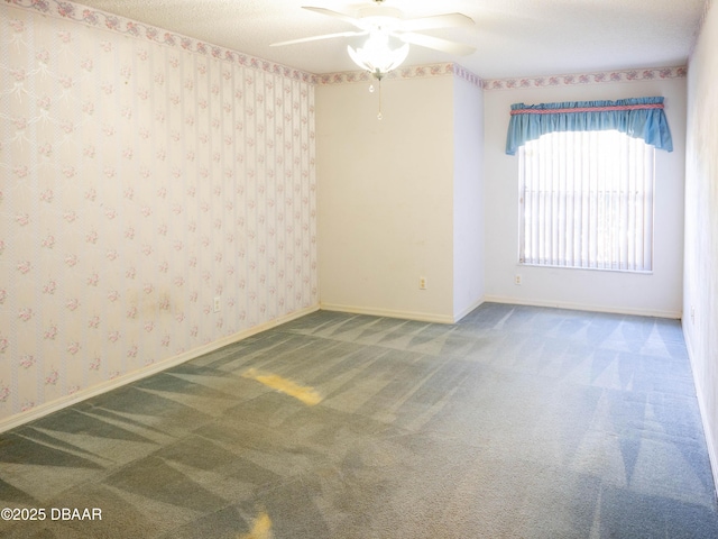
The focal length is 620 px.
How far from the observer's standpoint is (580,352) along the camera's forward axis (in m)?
4.89

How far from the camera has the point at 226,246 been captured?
17.0 feet

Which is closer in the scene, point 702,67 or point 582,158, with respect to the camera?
point 702,67

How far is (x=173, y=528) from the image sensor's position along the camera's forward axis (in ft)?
8.13

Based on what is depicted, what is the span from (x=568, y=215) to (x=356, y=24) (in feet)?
12.4

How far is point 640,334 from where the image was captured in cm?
543

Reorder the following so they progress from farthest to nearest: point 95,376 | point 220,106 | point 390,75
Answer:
point 390,75 > point 220,106 > point 95,376

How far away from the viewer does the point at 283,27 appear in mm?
4383

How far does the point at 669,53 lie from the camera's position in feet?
17.2

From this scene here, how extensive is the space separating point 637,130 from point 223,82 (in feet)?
12.8

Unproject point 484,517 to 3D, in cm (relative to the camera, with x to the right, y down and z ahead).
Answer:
(51, 102, 254)

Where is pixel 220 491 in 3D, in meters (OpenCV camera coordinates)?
(-0.62, 0.99, 2.76)

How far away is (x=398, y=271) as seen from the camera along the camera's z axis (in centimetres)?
622

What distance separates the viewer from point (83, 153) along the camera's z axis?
12.8 ft

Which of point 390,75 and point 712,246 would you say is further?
point 390,75

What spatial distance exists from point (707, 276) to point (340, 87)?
3961 mm

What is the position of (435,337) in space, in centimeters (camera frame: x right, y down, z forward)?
(68, 60, 543)

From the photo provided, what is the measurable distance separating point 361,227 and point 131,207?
2611mm

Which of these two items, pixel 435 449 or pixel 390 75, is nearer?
pixel 435 449

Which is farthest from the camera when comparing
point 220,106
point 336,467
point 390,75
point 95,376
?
point 390,75

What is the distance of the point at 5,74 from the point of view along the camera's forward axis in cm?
343

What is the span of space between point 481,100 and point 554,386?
365 centimetres

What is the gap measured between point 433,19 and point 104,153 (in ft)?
7.49
